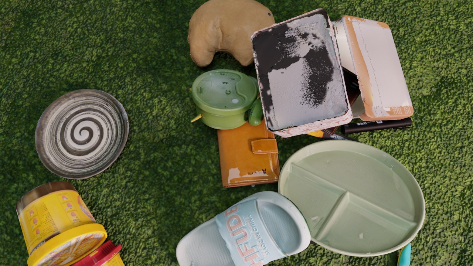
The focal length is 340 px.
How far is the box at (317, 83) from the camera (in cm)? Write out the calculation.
Opposite edges: (258, 83), (399, 60)
True span ≈ 23.6 cm
Span in the image = sqrt((399 - 258)^2 + (83 - 60)^2) = 143 px
Depth = focal length * true span / span in the image = 340 * 23.6 / 143 = 56.1 cm
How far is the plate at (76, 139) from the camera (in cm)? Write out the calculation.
Opposite edges: (35, 133), (128, 133)
True span ≈ 17.9 cm
Span in the image = 128 - 35 = 93 px
Depth = focal length * true span / span in the image = 340 * 17.9 / 93 = 65.4 cm
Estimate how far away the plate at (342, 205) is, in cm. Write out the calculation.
Opposite edges: (278, 192), (422, 192)
True span ≈ 23.8 cm
Span in the image = 422 - 278 = 144 px
Depth = focal length * true span / span in the image = 340 * 23.8 / 144 = 56.2 cm
